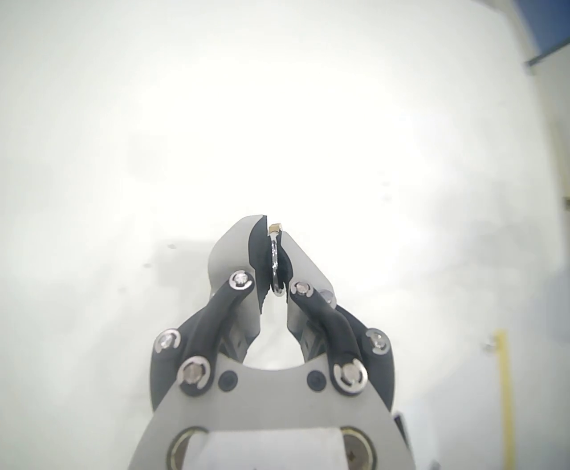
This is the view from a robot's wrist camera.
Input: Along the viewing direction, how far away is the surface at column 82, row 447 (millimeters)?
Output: The camera is 138 mm from the surface at column 82, row 447.
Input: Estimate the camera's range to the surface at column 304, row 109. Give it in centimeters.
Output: It's 21.5 cm away.
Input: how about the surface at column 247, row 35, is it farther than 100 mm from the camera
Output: Yes
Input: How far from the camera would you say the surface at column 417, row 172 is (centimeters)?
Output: The depth is 25.9 cm.
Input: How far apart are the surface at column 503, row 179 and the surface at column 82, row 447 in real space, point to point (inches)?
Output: About 24.1 in.
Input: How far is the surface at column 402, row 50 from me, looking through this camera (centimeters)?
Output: Depth: 26.9 cm.
